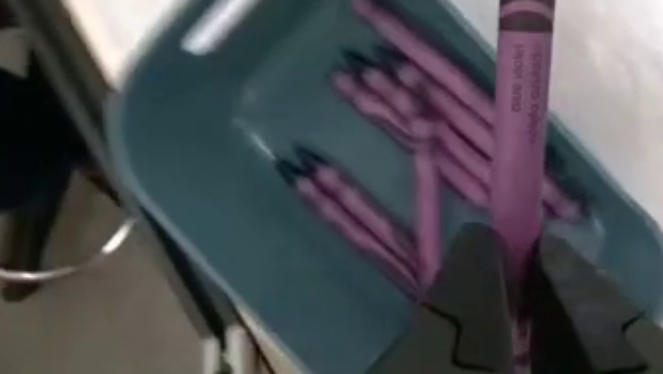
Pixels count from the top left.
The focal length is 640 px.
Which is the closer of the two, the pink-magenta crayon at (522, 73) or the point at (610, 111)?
the pink-magenta crayon at (522, 73)
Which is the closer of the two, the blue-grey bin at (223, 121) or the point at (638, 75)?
the point at (638, 75)
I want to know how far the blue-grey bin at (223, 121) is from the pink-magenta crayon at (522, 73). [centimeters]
about 16.5cm
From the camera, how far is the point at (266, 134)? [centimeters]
about 24.3cm
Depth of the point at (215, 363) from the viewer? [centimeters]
about 26.4cm
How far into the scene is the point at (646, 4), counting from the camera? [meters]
about 0.194m
